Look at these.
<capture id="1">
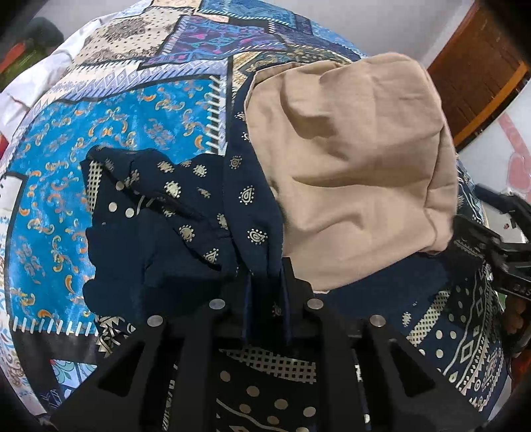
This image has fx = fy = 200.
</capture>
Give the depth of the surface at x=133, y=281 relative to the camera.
I'd estimate 10.9 centimeters.

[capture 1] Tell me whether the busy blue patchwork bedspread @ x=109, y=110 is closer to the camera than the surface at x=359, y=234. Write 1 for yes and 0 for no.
0

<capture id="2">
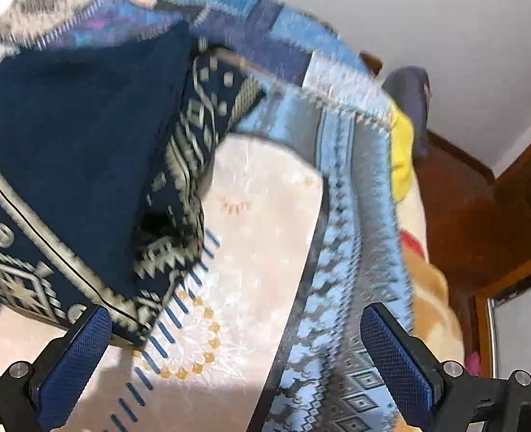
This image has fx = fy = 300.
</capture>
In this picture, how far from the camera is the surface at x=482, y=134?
147.0 centimeters or so.

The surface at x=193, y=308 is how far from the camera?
I'd estimate 16.6 centimeters.

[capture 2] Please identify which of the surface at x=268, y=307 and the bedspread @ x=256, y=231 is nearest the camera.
Should be the surface at x=268, y=307.

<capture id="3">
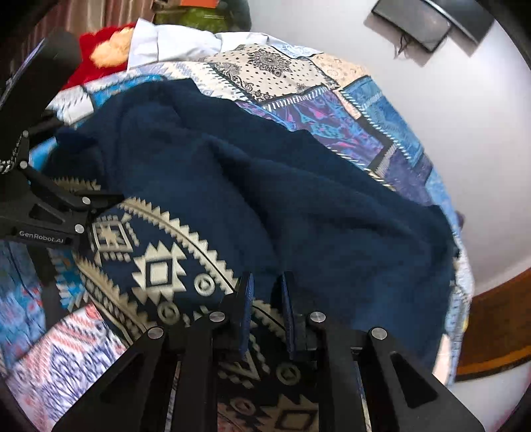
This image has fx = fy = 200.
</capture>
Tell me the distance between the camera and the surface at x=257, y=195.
14.2 centimeters.

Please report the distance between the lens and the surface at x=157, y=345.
Its depth is about 5.7 centimeters.

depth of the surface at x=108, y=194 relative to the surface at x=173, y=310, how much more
Roughly 2.4 centimeters farther from the camera.

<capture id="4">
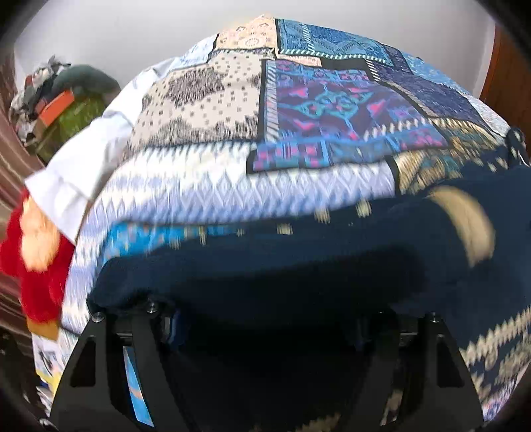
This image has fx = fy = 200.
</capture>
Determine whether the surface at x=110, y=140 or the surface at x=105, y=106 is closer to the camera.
Closer: the surface at x=110, y=140

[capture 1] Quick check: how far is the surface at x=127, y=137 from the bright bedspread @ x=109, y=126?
Around 3.1 centimeters.

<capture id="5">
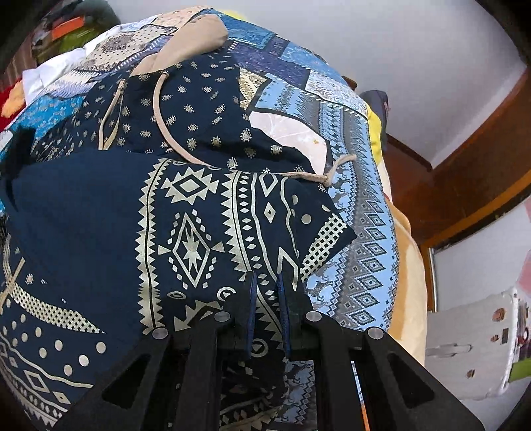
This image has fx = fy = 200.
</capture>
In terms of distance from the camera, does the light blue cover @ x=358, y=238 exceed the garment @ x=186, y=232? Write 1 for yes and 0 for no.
1

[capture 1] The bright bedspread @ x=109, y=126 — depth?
Roughly 16.1 centimeters.

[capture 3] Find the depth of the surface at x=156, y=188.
The depth is 13.8 centimeters.

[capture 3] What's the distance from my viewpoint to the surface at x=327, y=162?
The surface at x=327, y=162 sits about 17.1 centimeters away.

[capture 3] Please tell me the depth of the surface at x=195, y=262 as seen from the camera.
11.6 centimeters, roughly.

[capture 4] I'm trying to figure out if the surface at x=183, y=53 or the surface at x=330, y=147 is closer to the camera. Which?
That would be the surface at x=330, y=147.

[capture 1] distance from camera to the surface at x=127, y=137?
Maybe 16.7 centimeters.

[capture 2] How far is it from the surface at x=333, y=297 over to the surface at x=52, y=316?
Looks like 16.7 centimeters.

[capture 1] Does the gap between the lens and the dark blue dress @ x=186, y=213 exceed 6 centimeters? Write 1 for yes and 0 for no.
1

